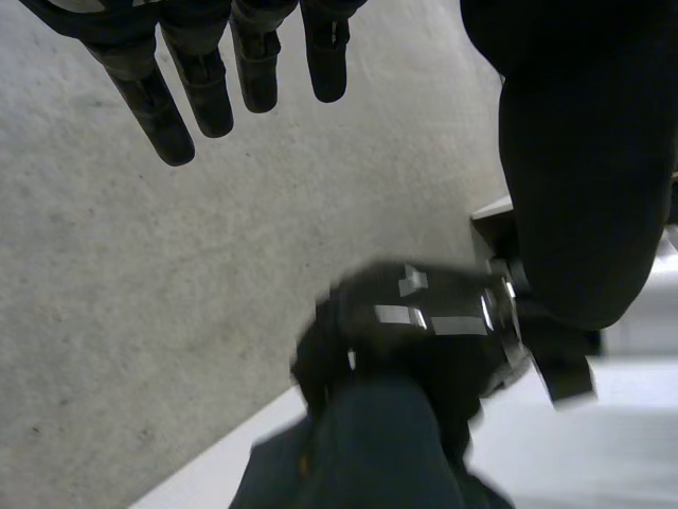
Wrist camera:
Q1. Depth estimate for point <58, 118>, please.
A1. 58.4 cm

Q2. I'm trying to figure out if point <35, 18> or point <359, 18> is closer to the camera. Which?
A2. Point <35, 18>

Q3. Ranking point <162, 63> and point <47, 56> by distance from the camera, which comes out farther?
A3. Point <162, 63>

